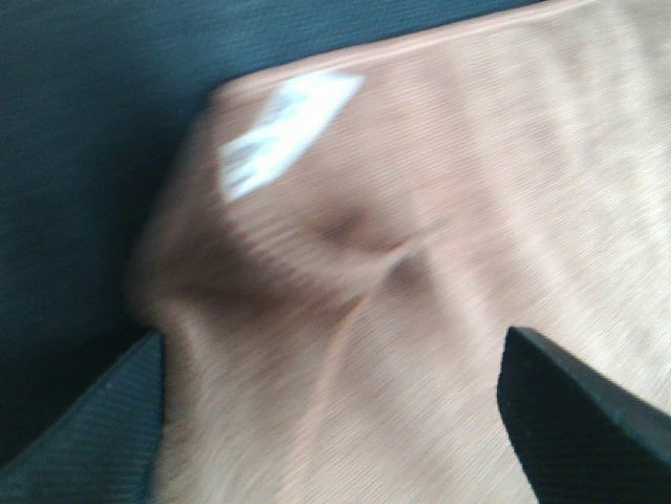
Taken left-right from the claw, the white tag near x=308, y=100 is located 0.6 cm to the left.
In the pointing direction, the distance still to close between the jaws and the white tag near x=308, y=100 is 4.1 cm.
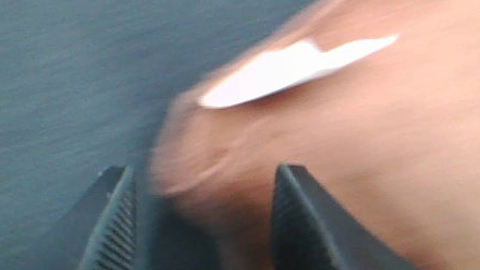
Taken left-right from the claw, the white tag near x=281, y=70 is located 2.4 cm to the right.
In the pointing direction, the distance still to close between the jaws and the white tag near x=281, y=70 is 4.7 cm.
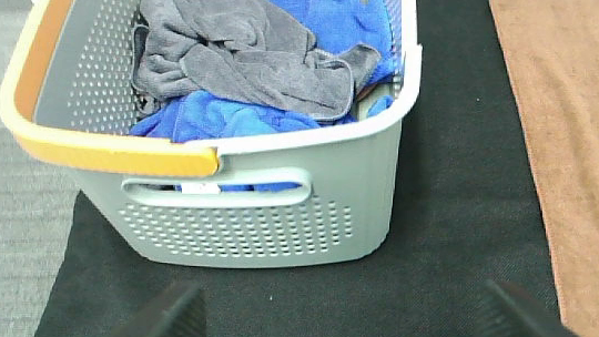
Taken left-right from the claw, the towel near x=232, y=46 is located 9.6 cm to the left.
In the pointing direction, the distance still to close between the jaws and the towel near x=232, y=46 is 43.2 cm.
